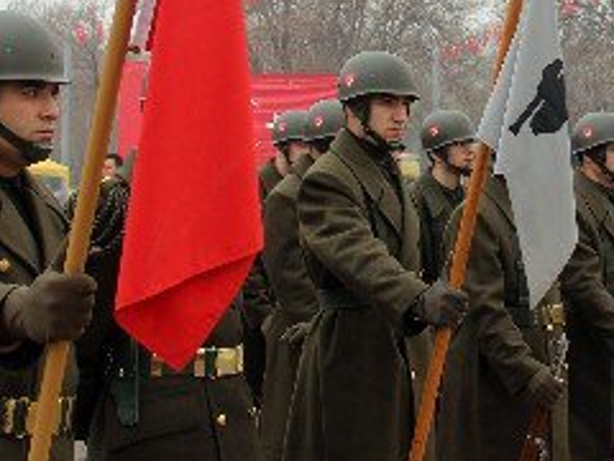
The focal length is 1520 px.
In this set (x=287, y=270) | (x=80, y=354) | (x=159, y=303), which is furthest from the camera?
(x=287, y=270)

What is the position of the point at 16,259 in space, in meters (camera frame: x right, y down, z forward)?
(-0.68, 0.07, 3.68)

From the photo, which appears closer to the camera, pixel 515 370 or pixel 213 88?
pixel 213 88

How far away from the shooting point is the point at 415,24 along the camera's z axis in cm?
4671

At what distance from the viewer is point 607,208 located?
704cm

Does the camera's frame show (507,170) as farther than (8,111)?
Yes

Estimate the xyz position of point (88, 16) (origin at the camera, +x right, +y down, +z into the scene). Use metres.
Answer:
(-7.34, -7.21, 51.91)

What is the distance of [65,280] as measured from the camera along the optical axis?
3.10m

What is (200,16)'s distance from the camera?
3.45 m

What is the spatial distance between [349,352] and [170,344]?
2106 millimetres

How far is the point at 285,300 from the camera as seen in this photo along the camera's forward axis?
23.8 ft

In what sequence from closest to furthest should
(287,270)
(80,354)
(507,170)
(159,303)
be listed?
(159,303)
(80,354)
(507,170)
(287,270)

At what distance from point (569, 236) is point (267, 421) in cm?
257

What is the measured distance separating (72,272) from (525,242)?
2.57 metres

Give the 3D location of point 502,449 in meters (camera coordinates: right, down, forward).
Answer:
(0.81, 0.90, 6.30)

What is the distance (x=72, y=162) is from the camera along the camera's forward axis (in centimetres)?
4736

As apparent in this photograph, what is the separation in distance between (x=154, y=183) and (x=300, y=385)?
2295 millimetres

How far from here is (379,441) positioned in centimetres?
545

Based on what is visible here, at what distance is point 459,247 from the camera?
4.90 m

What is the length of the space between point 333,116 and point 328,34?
1484 inches

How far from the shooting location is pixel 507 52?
526 cm

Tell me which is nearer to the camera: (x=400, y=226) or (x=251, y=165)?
(x=251, y=165)

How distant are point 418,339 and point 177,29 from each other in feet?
7.99
